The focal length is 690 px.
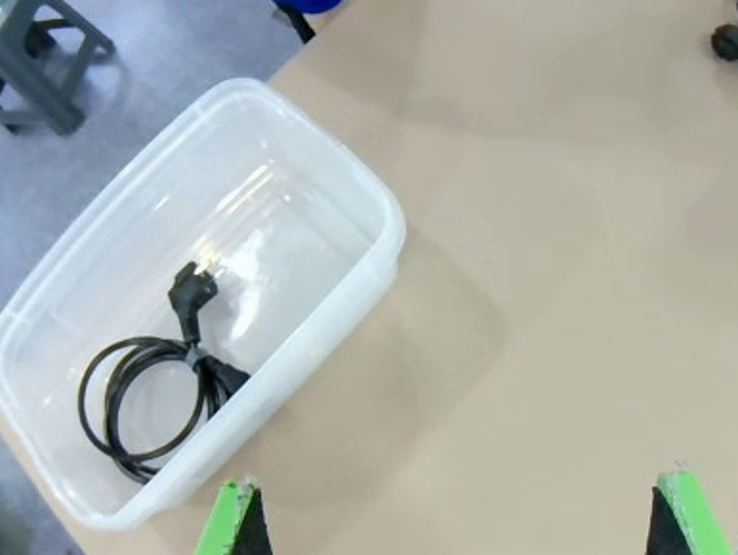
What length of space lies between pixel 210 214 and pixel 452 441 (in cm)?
29.0

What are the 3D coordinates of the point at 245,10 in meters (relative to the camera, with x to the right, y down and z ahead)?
(-0.376, -0.777, 1.905)

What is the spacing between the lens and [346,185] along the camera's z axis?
529 millimetres

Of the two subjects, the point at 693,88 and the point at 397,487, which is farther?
the point at 693,88

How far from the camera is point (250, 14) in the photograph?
6.219 ft

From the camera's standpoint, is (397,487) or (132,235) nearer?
(397,487)

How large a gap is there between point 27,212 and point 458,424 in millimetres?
1736

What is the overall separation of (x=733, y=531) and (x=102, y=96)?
1969 mm

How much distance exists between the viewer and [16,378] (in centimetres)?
53.0

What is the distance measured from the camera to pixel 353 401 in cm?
55.7

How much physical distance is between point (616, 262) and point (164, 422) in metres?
0.41

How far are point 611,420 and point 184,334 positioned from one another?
35.4 cm

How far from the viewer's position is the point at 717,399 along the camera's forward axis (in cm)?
49.4

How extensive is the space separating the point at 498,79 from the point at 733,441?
1.264 feet

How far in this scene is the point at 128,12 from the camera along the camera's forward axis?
6.609ft

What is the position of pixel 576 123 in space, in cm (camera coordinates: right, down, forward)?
(18.4, -14.1, 59.3)

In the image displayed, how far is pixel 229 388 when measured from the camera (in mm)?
541

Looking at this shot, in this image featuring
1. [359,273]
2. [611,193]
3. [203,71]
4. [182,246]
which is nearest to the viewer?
[359,273]

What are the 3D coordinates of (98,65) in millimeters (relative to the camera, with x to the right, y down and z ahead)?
(-849, -654, 1970)

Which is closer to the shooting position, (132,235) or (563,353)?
(563,353)

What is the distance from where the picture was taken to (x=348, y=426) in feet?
1.81

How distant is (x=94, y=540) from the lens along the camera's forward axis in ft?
1.86

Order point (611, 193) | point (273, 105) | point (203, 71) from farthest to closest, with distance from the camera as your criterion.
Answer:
1. point (203, 71)
2. point (611, 193)
3. point (273, 105)
